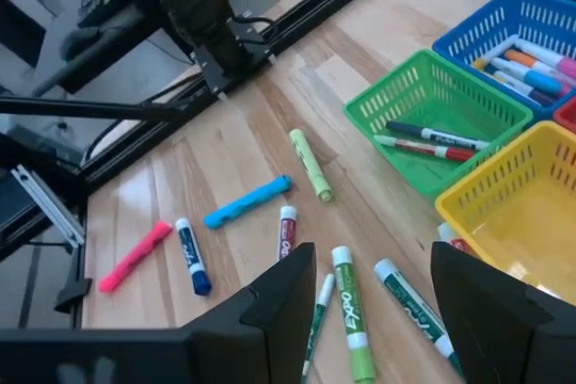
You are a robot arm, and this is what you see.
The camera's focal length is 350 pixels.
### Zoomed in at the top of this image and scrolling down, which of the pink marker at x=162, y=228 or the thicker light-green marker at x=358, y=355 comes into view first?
The pink marker

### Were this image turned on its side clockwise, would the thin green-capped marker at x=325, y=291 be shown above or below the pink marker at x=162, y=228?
Below

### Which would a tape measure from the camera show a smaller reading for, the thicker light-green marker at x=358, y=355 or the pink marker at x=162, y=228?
The thicker light-green marker

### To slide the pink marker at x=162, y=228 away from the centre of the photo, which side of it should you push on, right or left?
Right

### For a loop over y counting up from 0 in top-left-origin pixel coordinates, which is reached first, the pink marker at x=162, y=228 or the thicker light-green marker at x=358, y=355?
The pink marker

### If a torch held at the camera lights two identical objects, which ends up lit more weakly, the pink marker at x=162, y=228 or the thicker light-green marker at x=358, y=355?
The pink marker

